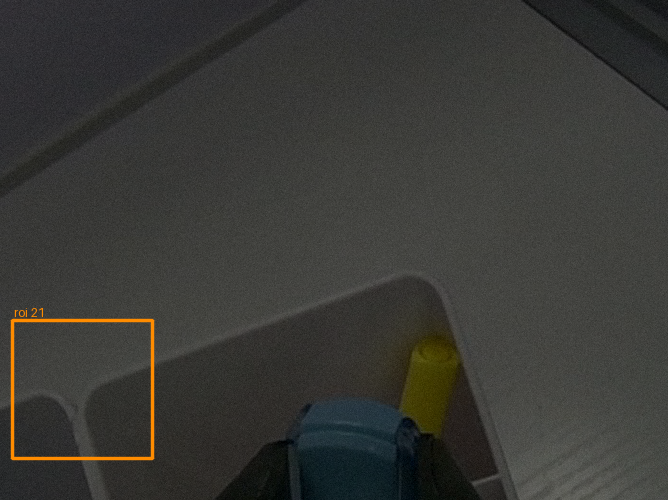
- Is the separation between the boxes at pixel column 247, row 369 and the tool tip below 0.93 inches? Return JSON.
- {"value": false}
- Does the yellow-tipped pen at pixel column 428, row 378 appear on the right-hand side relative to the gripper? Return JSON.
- {"value": true}
